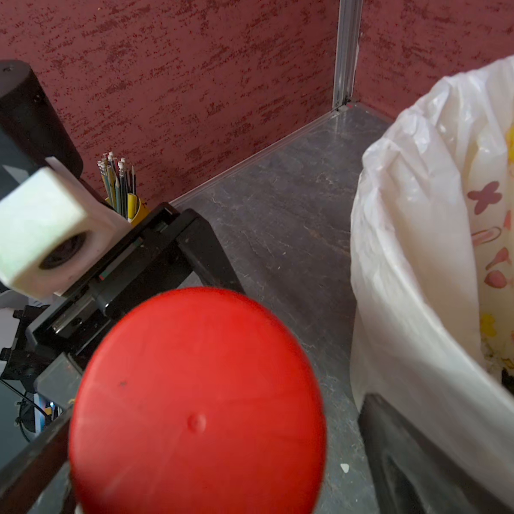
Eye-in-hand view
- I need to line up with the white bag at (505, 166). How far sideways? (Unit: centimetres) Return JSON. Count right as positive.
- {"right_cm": 19.9}
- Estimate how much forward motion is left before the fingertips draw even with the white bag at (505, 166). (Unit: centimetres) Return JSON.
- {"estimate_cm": 14.8}
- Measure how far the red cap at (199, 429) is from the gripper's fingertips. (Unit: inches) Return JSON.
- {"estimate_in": 1.2}
